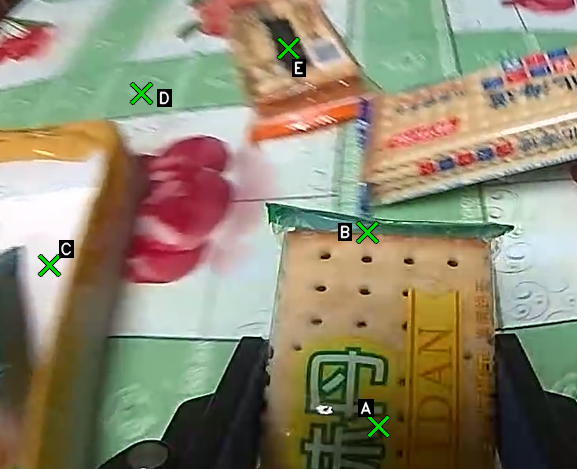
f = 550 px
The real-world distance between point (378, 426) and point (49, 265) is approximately 7.4 in.
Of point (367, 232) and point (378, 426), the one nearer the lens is point (378, 426).
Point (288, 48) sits 10.9 in from the camera.
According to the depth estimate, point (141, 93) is 12.4 in from the camera.
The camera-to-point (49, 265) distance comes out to 9.3 in.
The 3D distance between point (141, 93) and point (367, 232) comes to 9.2 in.
